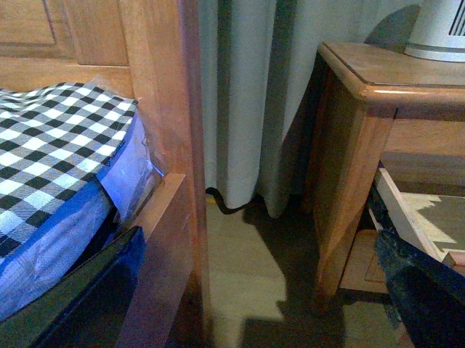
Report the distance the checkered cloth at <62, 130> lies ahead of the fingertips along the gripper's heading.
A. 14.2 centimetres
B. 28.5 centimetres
A
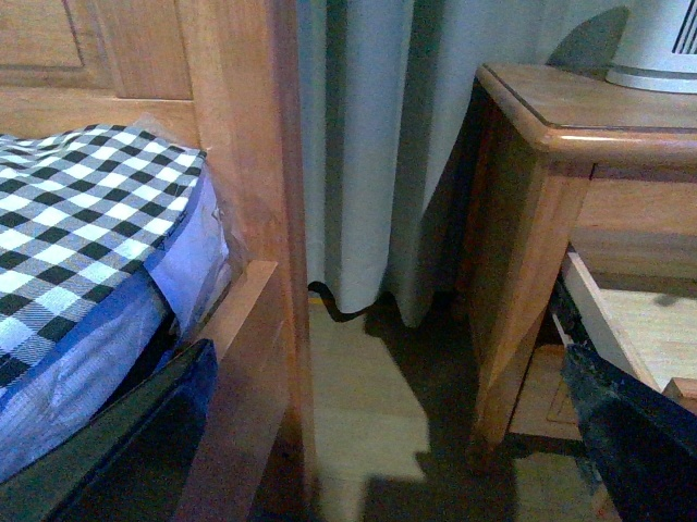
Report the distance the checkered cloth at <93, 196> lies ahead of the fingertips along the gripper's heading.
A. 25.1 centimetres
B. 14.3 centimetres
B
